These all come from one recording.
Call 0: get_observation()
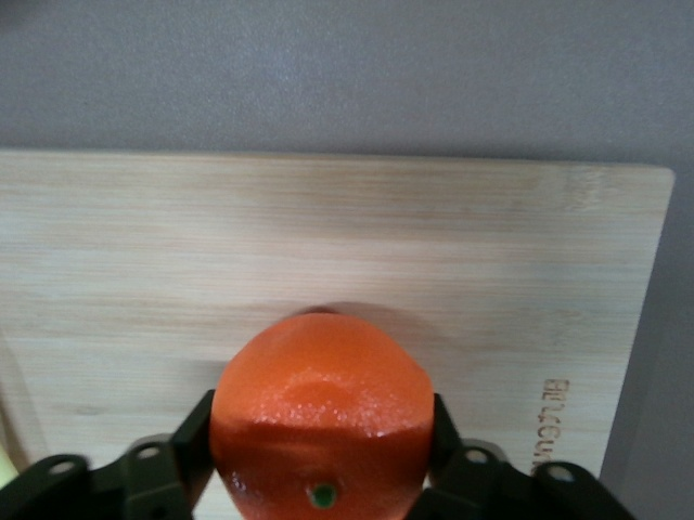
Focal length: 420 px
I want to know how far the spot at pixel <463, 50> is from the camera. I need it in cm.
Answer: 14.7
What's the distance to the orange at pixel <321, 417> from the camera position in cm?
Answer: 11.5
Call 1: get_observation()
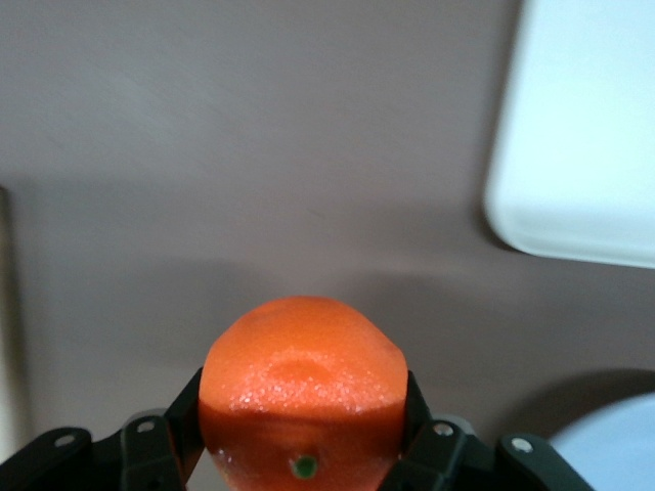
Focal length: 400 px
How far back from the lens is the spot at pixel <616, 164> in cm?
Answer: 23.7
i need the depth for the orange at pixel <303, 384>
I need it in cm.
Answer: 11.2
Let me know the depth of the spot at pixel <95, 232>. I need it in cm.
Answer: 25.7
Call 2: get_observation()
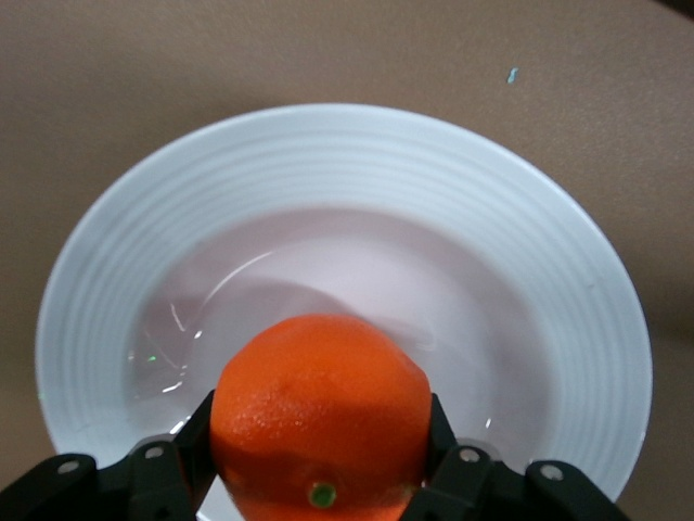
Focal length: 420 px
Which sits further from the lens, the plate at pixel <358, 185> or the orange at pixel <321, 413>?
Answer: plate
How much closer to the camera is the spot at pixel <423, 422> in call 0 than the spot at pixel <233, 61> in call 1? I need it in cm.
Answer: 10.8
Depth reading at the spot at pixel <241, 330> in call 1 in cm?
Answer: 12.6
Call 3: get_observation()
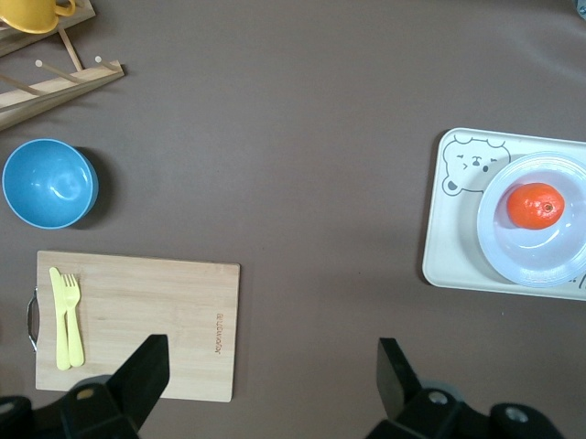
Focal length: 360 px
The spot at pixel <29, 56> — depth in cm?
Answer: 56.4
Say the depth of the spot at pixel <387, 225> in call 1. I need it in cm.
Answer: 25.3
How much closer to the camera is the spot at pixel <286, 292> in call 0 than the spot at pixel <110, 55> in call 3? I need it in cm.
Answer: 40.3
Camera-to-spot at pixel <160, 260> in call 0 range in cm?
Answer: 15.9
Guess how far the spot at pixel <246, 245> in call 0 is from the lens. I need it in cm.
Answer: 15.7
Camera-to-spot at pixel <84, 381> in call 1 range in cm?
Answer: 28.0
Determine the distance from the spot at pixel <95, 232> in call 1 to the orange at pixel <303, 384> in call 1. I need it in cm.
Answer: 21.2
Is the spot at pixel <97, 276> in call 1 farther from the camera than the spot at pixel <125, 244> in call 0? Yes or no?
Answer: Yes
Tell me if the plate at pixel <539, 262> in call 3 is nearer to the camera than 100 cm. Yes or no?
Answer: Yes
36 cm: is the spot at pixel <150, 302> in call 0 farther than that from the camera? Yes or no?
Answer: No
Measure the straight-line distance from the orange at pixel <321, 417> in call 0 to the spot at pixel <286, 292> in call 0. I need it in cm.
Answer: 5.8
